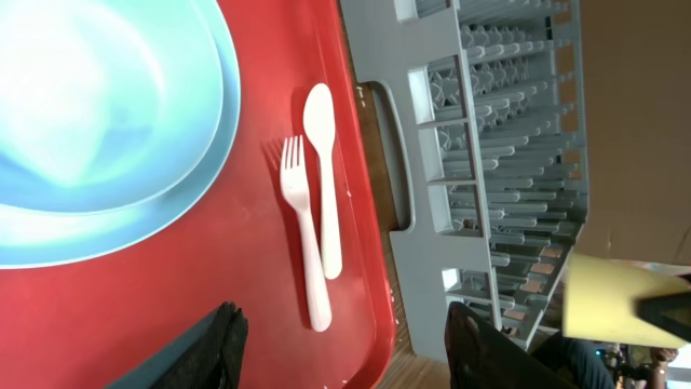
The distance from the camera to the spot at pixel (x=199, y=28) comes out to 20.4 cm.
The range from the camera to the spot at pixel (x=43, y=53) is 16.2 cm.
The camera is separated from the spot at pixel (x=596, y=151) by 74.1 cm.
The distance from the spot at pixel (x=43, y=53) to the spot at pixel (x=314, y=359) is 26.4 cm.
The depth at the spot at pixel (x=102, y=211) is 17.0 cm.
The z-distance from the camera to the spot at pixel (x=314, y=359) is 28.9 cm.
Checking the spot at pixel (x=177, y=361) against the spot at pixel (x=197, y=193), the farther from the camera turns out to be the spot at pixel (x=197, y=193).
